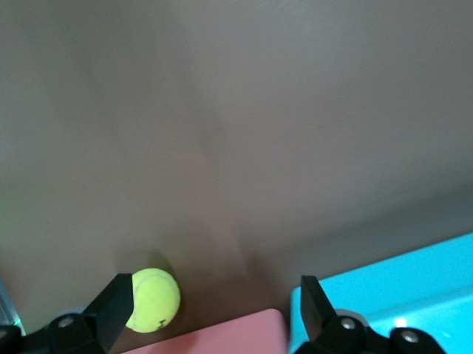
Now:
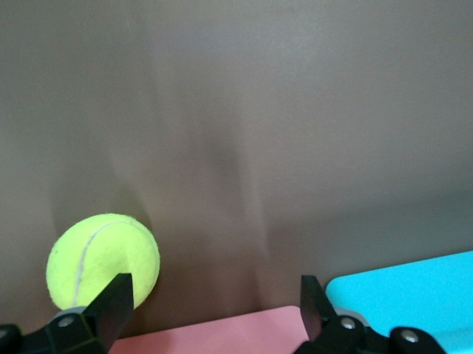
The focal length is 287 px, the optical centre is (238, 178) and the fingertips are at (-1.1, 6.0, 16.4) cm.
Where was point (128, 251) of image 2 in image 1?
[157, 293]
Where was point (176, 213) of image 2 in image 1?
[185, 260]
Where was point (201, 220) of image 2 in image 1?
[202, 262]
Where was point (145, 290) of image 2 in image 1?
[172, 313]
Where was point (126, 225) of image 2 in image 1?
[154, 276]
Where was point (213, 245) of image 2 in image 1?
[213, 275]
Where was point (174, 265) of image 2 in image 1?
[189, 292]
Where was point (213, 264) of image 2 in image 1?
[214, 287]
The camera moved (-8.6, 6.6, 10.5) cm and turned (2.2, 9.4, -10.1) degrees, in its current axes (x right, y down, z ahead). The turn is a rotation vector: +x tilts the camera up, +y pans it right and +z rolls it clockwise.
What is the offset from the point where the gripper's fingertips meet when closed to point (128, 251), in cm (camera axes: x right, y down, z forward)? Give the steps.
Match in image 1: (157, 293)
Lens distortion: small
Without the rotation = (157, 293) rotated by (-2.2, -9.4, 10.1) degrees = (79, 293)
Disparity in x = 79 - 128 = -49 px
Pixels from centre = 79 - 238 = -159 px
Depth = (focal length · move right - pixels from centre · move ahead) / disparity = (287 · (-8.6) - (-159) · 10.5) / (-49) = (-2468.2 - (-1669.5)) / (-49) = -798.7 / (-49) = 16.3 cm
Right of the camera = (x - centre x) · depth / focal length = (128 - 238) · 16.3 / 287 = -6.2 cm
Down from the camera = (y - centre y) · depth / focal length = (251 - 178) · 16.3 / 287 = 4.1 cm
Offset = (right, down, depth) - fingertips = (-6.2, 4.1, 16.3) - (-1.1, 6.0, 16.4) = (-5.1, -1.9, -0.1) cm
Would closing now pinch that exact spot? no
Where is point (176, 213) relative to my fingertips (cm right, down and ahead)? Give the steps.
Match in image 1: (185, 260)
Lens distortion: small
Without the rotation = (185, 260) rotated by (-2.2, -9.4, 10.1) degrees = (118, 261)
Disparity in x = 118 - 176 = -58 px
Pixels from centre = 118 - 238 = -120 px
Depth = (focal length · move right - pixels from centre · move ahead) / disparity = (287 · (-8.6) - (-120) · 10.5) / (-58) = (-2468.2 - (-1260)) / (-58) = -1208.2 / (-58) = 20.8 cm
Right of the camera = (x - centre x) · depth / focal length = (176 - 238) · 20.8 / 287 = -4.5 cm
Down from the camera = (y - centre y) · depth / focal length = (213 - 178) · 20.8 / 287 = 2.5 cm
Offset = (right, down, depth) - fingertips = (-4.5, 2.5, 20.8) - (-1.1, 6.0, 16.4) = (-3.4, -3.5, 4.4) cm
Would closing now pinch that exact spot? no
